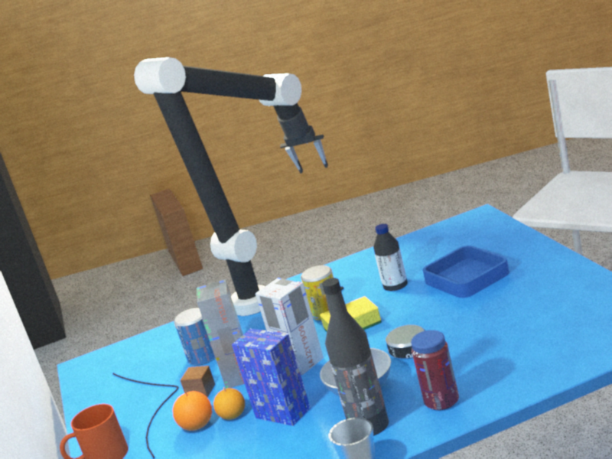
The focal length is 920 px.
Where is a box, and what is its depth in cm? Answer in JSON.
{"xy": [271, 376], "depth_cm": 172.7}
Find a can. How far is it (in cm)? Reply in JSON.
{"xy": [402, 340], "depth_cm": 187.9}
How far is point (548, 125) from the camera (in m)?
4.993
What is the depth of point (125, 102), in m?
4.735
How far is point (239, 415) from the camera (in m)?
1.825
